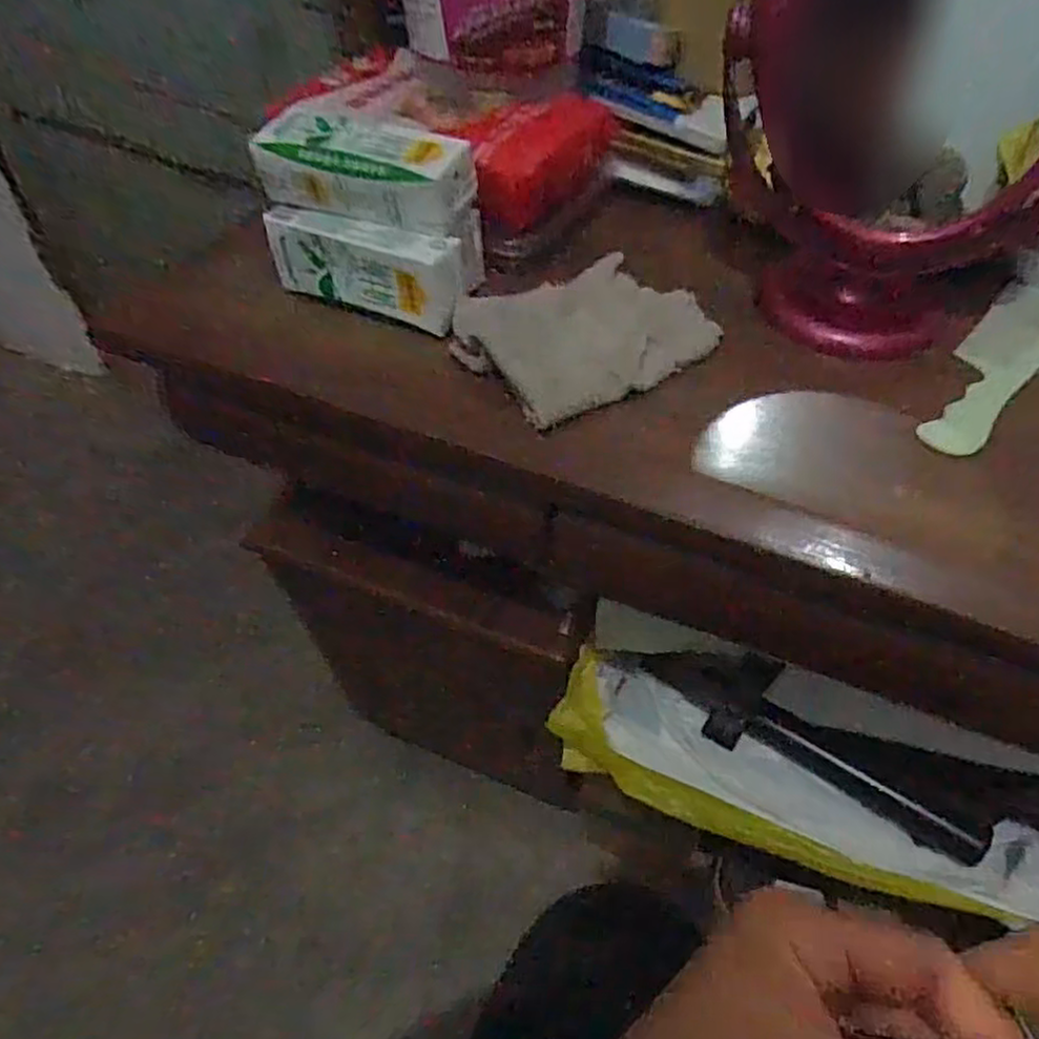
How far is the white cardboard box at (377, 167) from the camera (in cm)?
44.7
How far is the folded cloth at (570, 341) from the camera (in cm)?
45.8
